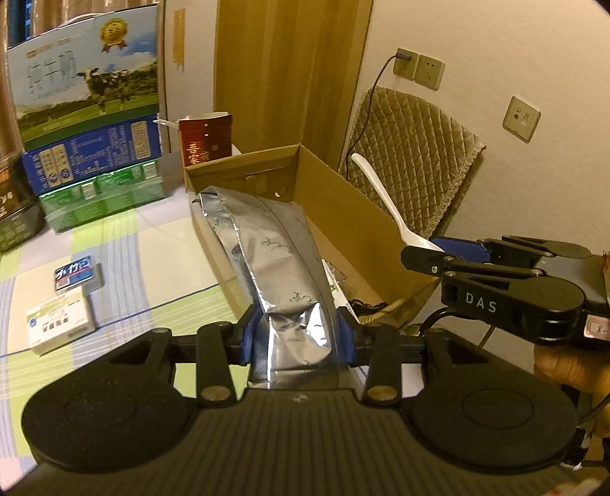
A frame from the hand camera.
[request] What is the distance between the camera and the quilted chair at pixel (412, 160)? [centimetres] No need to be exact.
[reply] 73 cm
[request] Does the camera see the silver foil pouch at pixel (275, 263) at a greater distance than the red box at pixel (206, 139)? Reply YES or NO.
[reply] NO
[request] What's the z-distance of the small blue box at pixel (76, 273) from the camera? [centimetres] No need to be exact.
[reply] 34 cm
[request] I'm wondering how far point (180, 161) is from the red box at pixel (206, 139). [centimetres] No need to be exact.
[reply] 21 cm
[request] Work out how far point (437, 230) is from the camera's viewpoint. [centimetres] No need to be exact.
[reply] 78 cm
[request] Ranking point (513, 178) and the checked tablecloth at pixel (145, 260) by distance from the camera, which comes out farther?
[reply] Point (513, 178)
